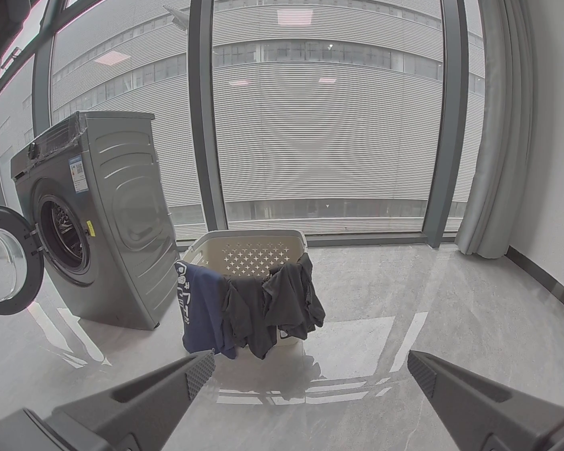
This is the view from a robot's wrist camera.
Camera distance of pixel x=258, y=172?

1.28 metres

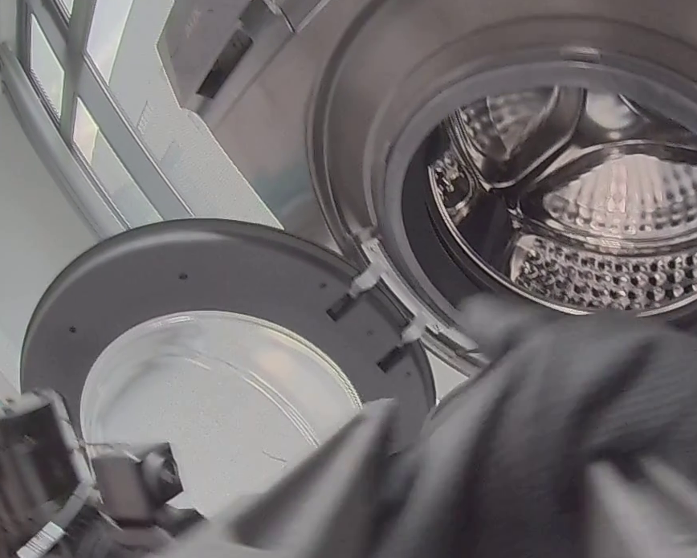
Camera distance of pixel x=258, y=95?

0.35 metres

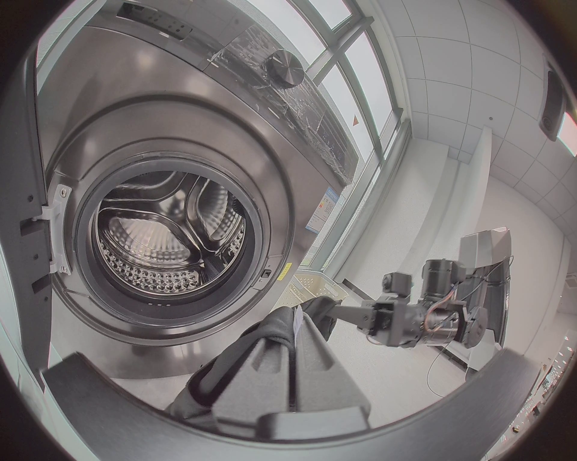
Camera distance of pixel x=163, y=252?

0.43 metres

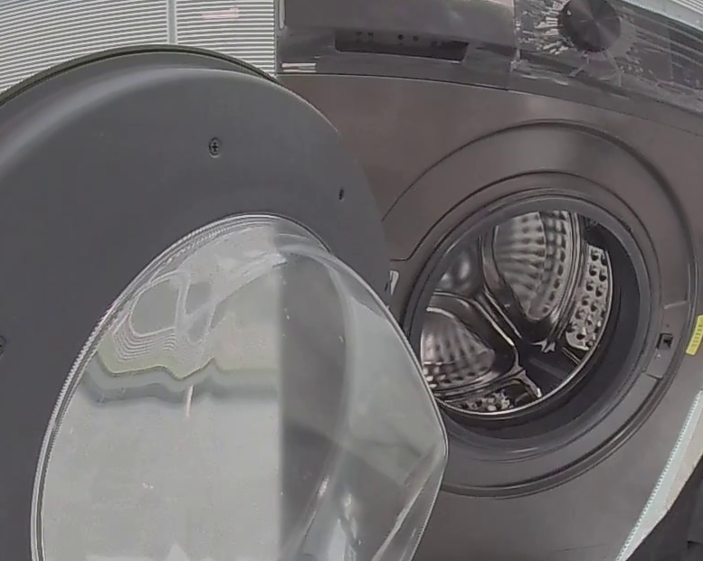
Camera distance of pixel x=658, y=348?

0.57 metres

